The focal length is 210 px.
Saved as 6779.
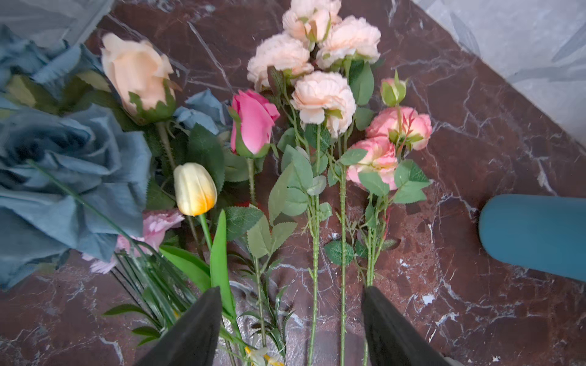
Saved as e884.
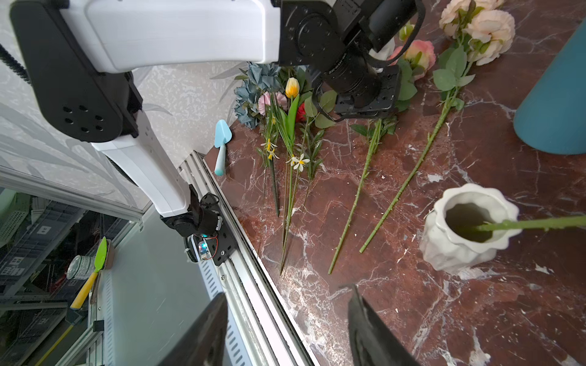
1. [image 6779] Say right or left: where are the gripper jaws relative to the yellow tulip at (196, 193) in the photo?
right
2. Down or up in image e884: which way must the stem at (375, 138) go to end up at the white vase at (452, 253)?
down
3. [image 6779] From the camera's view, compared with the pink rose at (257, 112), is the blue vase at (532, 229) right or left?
right
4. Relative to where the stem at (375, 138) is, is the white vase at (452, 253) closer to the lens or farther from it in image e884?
closer
